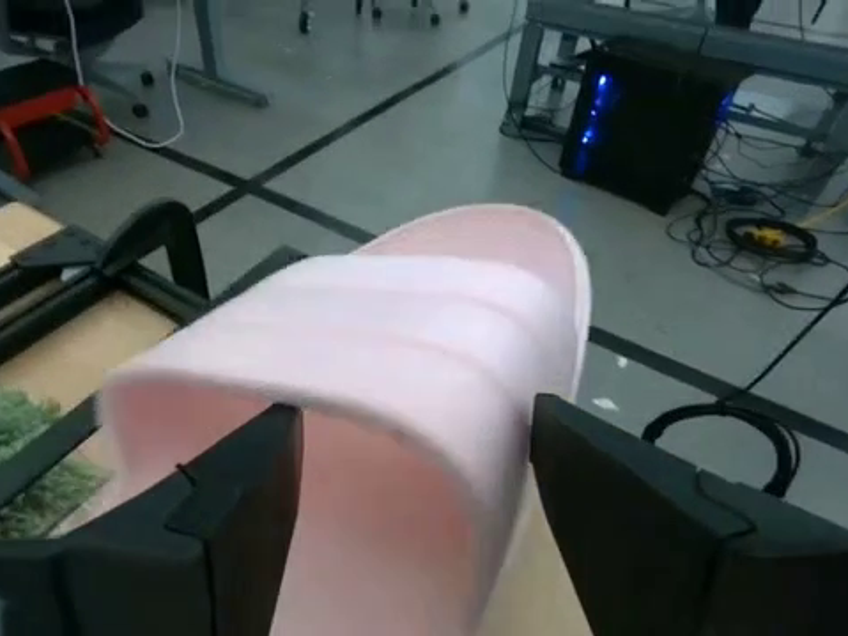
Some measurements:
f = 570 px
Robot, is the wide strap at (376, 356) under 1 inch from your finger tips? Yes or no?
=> Yes
